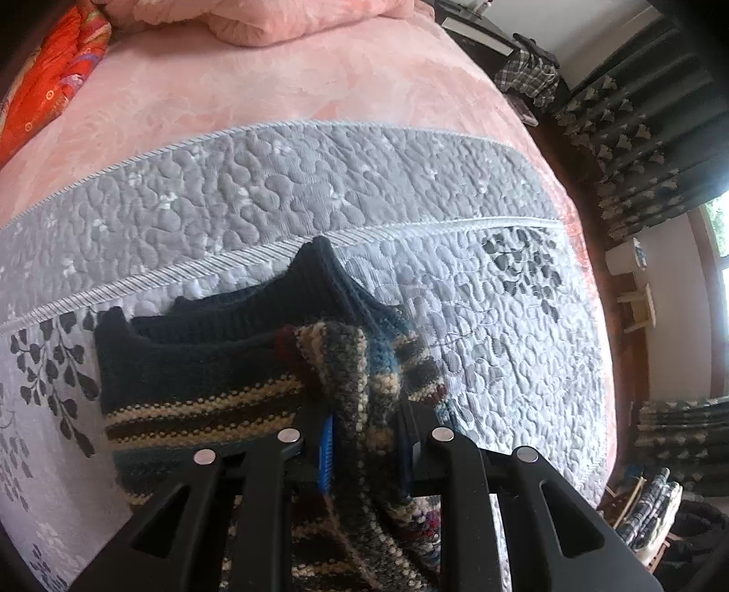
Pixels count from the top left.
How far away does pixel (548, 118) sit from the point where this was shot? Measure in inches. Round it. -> 56 inches
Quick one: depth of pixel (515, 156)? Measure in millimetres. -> 393 millimetres
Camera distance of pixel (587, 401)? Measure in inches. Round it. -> 14 inches
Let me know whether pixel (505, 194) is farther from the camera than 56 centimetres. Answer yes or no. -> no
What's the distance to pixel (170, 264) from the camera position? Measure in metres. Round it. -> 0.20 metres
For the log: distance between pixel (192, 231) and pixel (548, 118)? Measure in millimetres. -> 2443 millimetres
